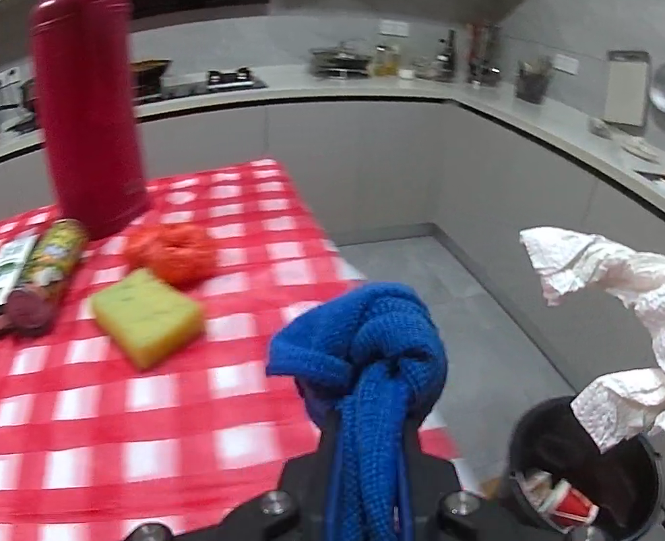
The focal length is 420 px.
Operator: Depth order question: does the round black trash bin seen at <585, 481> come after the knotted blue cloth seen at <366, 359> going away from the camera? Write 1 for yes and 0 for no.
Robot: 1
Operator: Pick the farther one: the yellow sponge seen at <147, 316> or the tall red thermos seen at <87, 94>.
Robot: tall red thermos
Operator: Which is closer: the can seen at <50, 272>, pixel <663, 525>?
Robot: can seen at <50, 272>
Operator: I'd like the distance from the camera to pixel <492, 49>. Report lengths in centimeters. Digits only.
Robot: 205.4
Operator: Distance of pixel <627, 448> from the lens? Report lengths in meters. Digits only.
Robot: 0.444
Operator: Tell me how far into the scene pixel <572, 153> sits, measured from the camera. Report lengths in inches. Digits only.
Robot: 45.6
